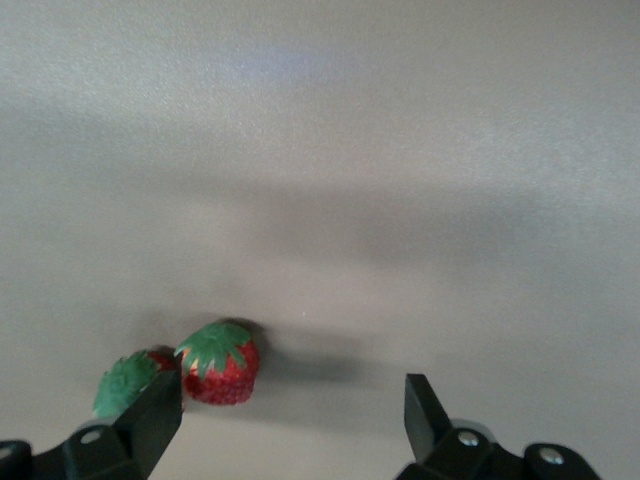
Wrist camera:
Where is the strawberry seen at (221, 359) relative to my fingertips, in my own frame? No need to be exact. Reply in plain English.
=> The strawberry seen at (221, 359) is 3 centimetres left, 2 centimetres up and 2 centimetres back.
